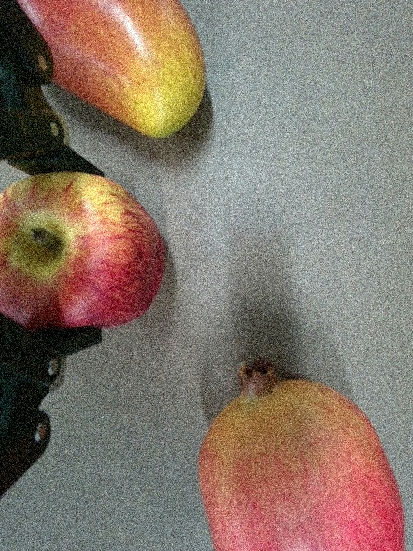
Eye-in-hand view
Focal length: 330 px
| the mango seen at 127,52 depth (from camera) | 0.136m. |
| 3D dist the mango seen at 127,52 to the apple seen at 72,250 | 0.087m. |
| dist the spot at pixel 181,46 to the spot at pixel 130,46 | 0.022m. |
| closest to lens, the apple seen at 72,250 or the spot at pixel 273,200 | The apple seen at 72,250. |
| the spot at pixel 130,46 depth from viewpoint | 0.136m. |
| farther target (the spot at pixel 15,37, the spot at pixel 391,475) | The spot at pixel 391,475. |
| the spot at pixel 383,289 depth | 0.164m. |
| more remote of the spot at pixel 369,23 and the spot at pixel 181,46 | The spot at pixel 369,23. |
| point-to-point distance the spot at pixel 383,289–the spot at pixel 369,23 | 0.137m. |
